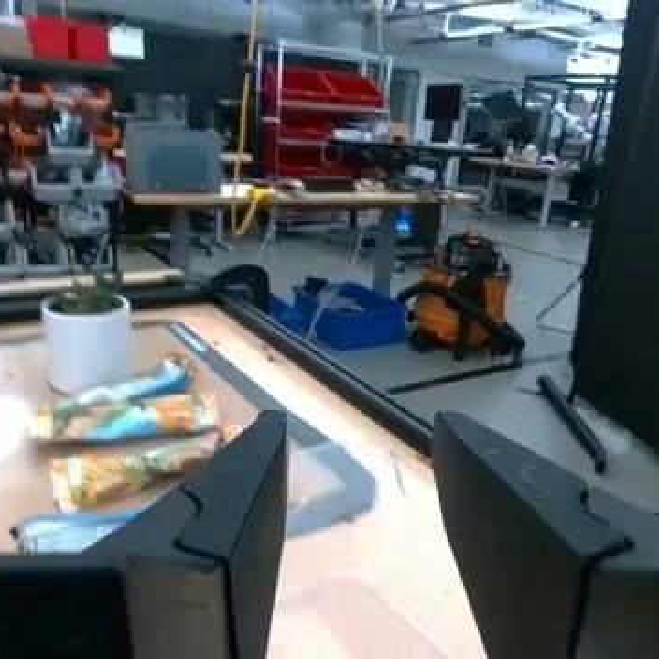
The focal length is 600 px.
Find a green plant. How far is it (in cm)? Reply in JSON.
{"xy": [92, 299], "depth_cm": 52.7}
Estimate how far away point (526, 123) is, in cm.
600.1
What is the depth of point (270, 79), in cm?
449.4
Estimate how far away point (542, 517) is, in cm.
6.8
